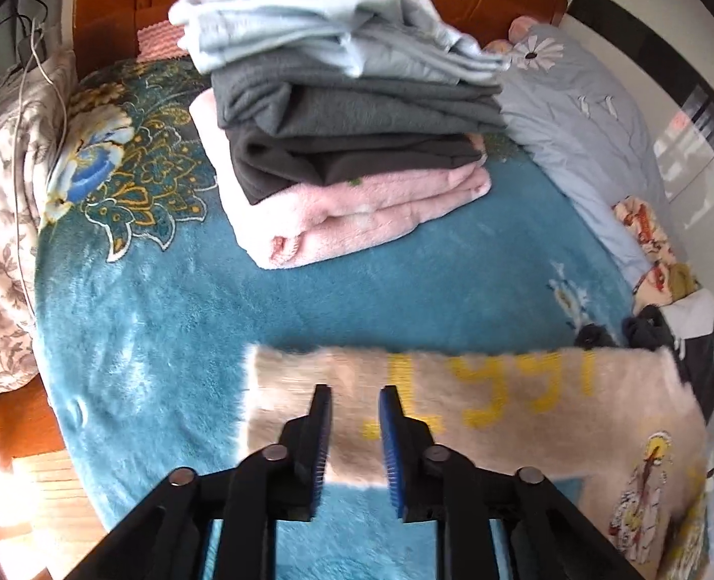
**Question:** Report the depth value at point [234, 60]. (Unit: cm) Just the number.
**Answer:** 11.5

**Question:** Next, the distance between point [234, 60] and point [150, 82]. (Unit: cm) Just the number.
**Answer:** 39.7

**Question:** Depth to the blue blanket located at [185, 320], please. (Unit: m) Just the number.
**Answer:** 0.187

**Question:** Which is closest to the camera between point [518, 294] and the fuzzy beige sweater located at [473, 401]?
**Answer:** fuzzy beige sweater located at [473, 401]

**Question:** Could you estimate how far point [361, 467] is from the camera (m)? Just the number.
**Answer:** 0.164

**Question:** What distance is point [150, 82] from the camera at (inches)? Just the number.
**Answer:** 12.7

